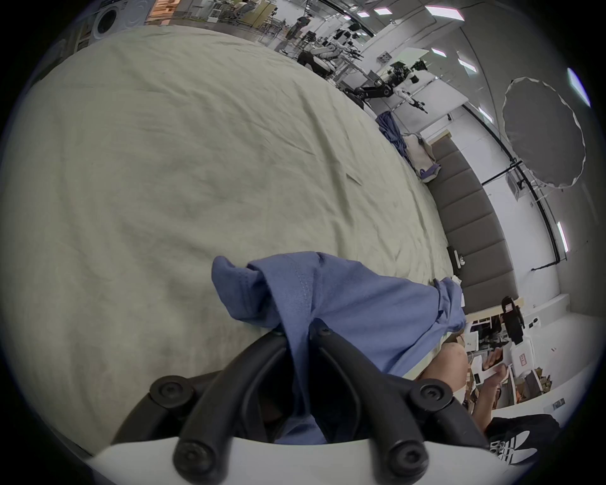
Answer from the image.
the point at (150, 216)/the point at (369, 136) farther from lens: The point at (369, 136).
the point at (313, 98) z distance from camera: 15.5 inches.
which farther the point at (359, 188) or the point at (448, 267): The point at (448, 267).
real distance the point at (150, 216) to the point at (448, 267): 36.7 inches.
